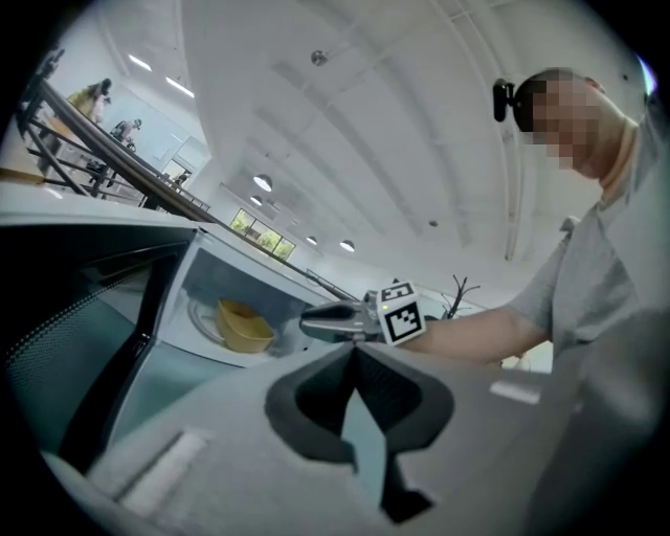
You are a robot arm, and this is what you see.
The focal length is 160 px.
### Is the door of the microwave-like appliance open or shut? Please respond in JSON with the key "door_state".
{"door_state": "open"}

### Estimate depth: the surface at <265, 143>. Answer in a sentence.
The surface at <265, 143> appears at a camera distance of 347 cm.

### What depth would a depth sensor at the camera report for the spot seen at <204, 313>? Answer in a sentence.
The spot seen at <204, 313> sits 31 cm from the camera.

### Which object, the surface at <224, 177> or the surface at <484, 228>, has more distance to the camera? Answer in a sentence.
Seen from the camera, of the surface at <224, 177> and the surface at <484, 228> the further one is the surface at <224, 177>.

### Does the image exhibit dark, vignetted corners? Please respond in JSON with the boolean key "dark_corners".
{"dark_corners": true}

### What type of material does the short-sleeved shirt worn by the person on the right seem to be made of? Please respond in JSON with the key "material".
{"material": "fabric"}

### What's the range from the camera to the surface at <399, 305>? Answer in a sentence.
The z-distance from the camera to the surface at <399, 305> is 21 cm.

